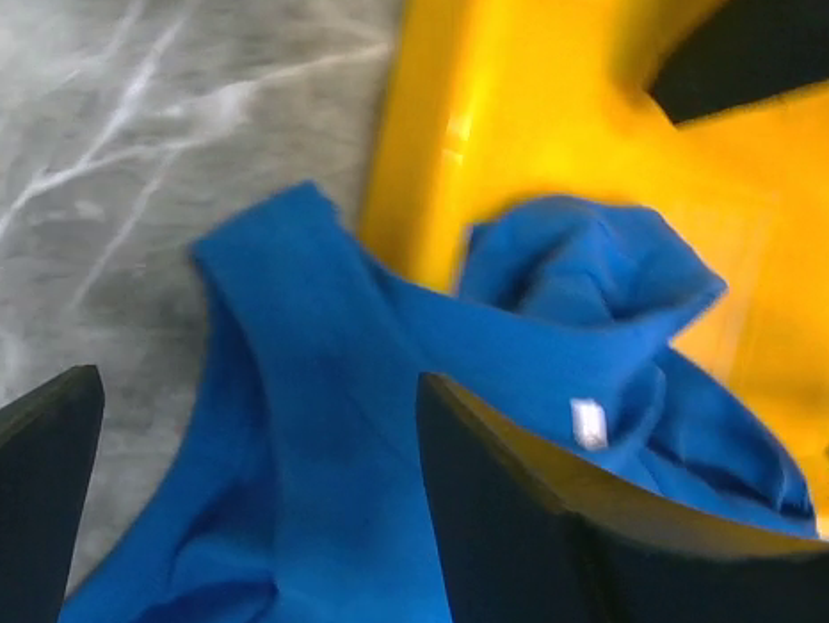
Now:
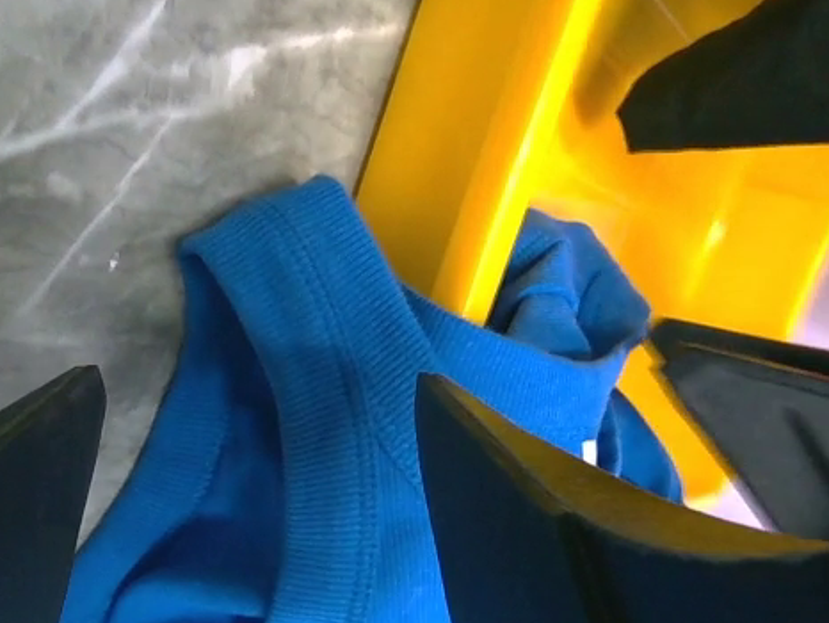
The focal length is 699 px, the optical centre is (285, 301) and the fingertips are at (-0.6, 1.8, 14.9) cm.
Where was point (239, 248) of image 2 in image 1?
[231, 254]
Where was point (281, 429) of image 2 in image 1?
[277, 410]
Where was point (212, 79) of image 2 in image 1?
[206, 113]
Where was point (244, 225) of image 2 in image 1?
[236, 234]
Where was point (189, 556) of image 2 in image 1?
[232, 519]
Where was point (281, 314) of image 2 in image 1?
[269, 309]
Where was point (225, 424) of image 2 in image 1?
[251, 404]
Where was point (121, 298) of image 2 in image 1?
[151, 297]
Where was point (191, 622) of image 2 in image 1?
[236, 579]
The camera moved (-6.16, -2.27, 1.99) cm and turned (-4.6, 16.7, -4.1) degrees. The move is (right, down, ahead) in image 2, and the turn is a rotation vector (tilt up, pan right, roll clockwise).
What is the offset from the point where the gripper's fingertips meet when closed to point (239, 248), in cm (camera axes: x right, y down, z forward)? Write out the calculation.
Same point in image 1: (231, 254)
Lens distortion: small
Without the rotation = (231, 254) rotated by (4.6, -16.7, 4.1) degrees = (20, 180)
Shift in x = 20 - 239 = -219 px
Pixels from centre = 20 - 285 = -265 px
Depth = (focal length · move right - pixels from centre · move ahead) / shift = (699 · (-6.16) - (-265) · 1.99) / (-219) = (-4305.84 - (-527.35)) / (-219) = -3778.49 / (-219) = 17.3 cm
Right of the camera = (x - centre x) · depth / focal length = (239 - 285) · 17.3 / 699 = -1.1 cm
Down from the camera = (y - centre y) · depth / focal length = (248 - 301) · 17.3 / 699 = -1.3 cm
Offset = (right, down, depth) - fingertips = (-1.1, -1.3, 17.3) - (-0.6, 1.8, 14.9) = (-0.5, -3.1, 2.4) cm
Would closing now pinch that exact spot? no
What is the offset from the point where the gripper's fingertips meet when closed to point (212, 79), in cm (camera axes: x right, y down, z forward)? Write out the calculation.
Same point in image 1: (206, 113)
Lens distortion: small
Without the rotation = (206, 113) rotated by (4.6, -16.7, 4.1) degrees = (-1, 20)
Shift in x = -1 - 212 = -213 px
Pixels from centre = -1 - 285 = -286 px
Depth = (focal length · move right - pixels from centre · move ahead) / shift = (699 · (-6.16) - (-286) · 1.99) / (-213) = (-4305.84 - (-569.14)) / (-213) = -3736.7 / (-213) = 17.5 cm
Right of the camera = (x - centre x) · depth / focal length = (212 - 285) · 17.5 / 699 = -1.8 cm
Down from the camera = (y - centre y) · depth / focal length = (79 - 301) · 17.5 / 699 = -5.6 cm
Offset = (right, down, depth) - fingertips = (-1.8, -5.6, 17.5) - (-0.6, 1.8, 14.9) = (-1.2, -7.4, 2.6) cm
Would closing now pinch that exact spot? no
